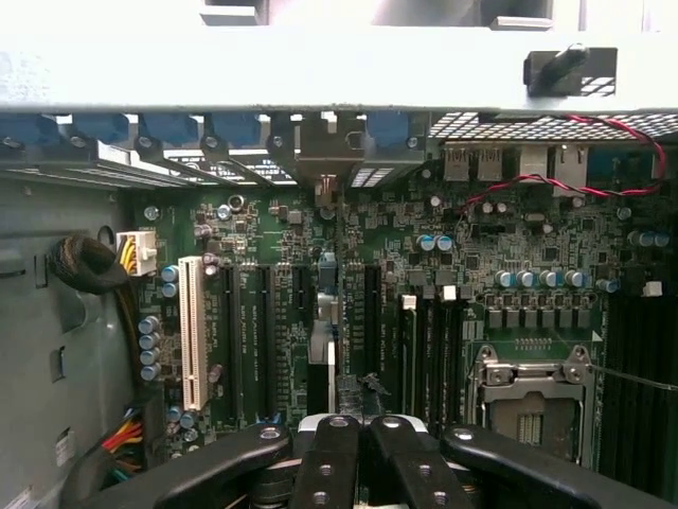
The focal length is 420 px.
What depth does the camera see the motherboard at pixel (424, 265) at, in mm? Return JSON.
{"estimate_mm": 241}
Given point (655, 404) and point (228, 53), return the one closer to the camera. Return JSON.
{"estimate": "point (228, 53)"}
How far away from the viewer does point (231, 64) sit, in mm? Return JSON.
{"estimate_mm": 85}
So is point (408, 339) further from the camera than 100 mm, would you say? Return JSON.
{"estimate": true}
I need to know: is point (146, 365) over 300 mm from the camera? Return JSON.
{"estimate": false}
